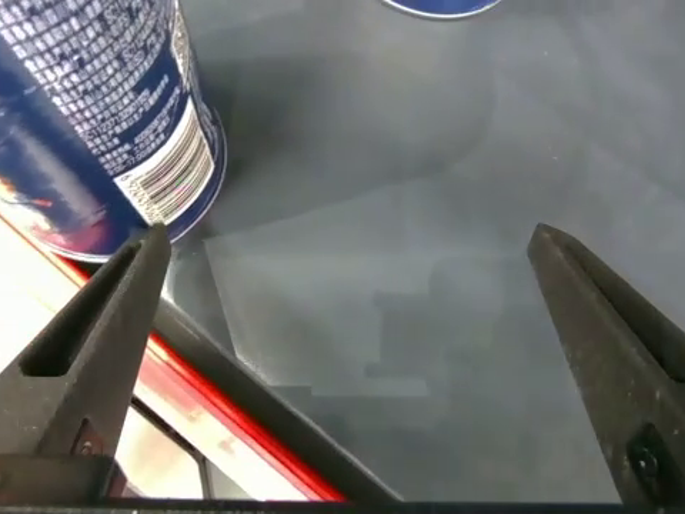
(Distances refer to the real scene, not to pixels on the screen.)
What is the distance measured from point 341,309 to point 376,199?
3.8 cm

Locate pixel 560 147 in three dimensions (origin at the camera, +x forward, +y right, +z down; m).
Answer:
(0.169, 0.076, -0.038)

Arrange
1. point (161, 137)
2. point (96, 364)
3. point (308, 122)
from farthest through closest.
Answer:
point (308, 122)
point (161, 137)
point (96, 364)

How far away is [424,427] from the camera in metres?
0.133

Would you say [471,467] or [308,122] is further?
[308,122]

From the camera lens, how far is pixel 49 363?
0.251ft

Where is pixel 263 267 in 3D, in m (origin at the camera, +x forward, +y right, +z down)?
(0.139, -0.024, 0.003)

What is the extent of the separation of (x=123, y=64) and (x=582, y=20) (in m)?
0.180

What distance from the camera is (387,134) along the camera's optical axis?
0.160m

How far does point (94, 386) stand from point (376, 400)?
3.07 inches

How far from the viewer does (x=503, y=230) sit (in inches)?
6.14

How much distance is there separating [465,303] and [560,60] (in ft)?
0.339

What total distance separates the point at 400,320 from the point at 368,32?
0.348ft

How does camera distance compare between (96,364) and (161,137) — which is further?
(161,137)

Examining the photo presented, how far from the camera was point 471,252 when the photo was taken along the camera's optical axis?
0.498 ft

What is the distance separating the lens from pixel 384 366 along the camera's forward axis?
0.136m

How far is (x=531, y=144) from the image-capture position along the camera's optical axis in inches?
6.60

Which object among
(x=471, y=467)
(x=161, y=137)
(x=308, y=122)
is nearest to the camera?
(x=161, y=137)

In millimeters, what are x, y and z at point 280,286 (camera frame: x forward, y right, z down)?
(138, -19, 9)

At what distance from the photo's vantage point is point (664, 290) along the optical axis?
6.26 inches

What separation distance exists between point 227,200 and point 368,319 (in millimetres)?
57

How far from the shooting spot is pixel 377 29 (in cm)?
17.3

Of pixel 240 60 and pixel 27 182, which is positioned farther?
pixel 240 60
